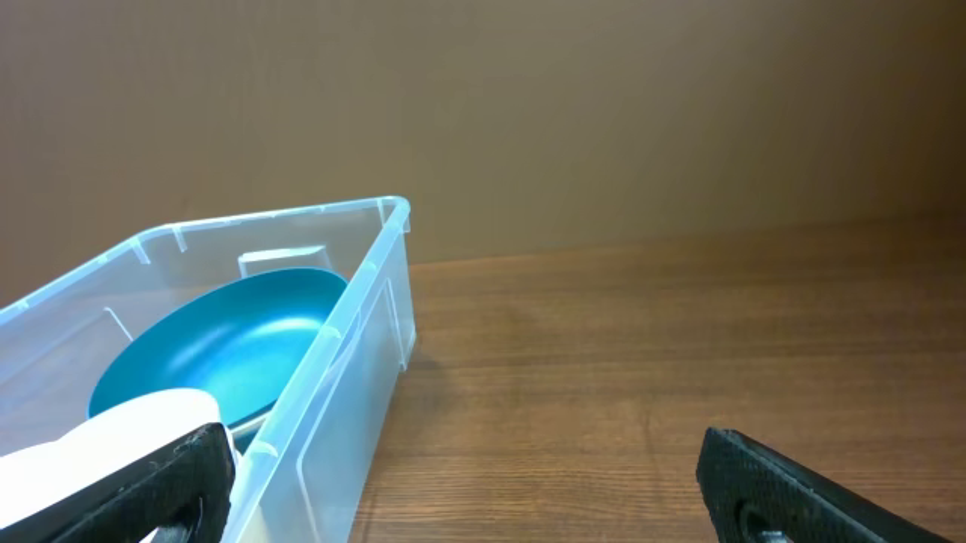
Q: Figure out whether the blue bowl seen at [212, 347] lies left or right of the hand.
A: Left for the blue bowl seen at [212, 347].
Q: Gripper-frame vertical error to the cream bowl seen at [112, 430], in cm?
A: The up/down offset of the cream bowl seen at [112, 430] from the tool axis, in the gripper's frame, is 8.2 cm down.
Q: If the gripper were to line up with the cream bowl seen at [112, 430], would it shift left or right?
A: Left, that's it.
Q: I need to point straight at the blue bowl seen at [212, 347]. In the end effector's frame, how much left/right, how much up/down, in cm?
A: The alignment correction needed for the blue bowl seen at [212, 347] in the tool frame is 24.0 cm left and 17.3 cm down.
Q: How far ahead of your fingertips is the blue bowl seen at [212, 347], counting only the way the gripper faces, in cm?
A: The blue bowl seen at [212, 347] is 29.3 cm ahead.
